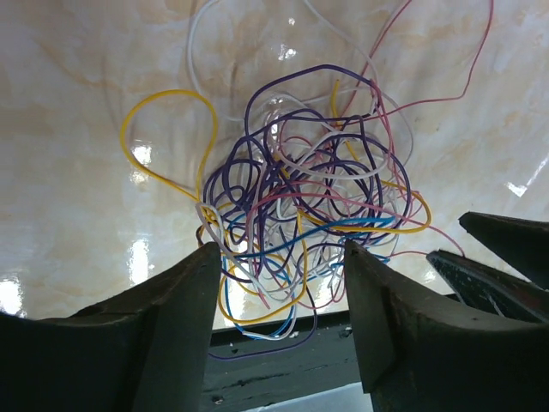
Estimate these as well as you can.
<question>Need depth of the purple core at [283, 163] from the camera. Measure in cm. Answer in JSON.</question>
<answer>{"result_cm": 21}</answer>
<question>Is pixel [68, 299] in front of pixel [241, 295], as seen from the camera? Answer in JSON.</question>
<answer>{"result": true}</answer>
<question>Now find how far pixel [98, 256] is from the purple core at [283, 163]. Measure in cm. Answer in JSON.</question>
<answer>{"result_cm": 13}</answer>
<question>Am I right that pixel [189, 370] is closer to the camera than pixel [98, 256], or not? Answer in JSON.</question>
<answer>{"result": true}</answer>
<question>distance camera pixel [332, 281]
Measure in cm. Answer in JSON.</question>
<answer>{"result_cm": 30}</answer>
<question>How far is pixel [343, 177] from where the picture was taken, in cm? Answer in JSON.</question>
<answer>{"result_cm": 22}</answer>
